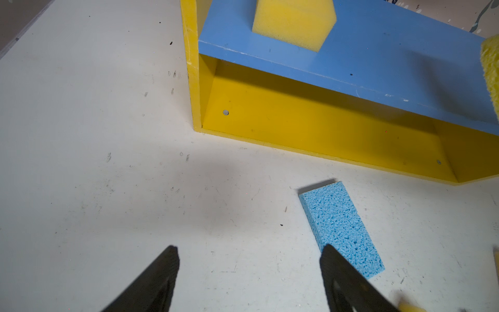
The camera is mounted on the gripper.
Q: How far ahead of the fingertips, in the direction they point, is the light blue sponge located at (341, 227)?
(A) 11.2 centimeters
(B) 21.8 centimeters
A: (A)
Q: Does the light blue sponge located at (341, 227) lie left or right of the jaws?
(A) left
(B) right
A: (B)
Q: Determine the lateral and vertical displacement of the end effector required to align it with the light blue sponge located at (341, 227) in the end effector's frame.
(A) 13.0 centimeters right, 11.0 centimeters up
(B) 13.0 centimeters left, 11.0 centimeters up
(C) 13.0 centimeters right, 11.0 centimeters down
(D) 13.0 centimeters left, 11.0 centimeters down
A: (C)
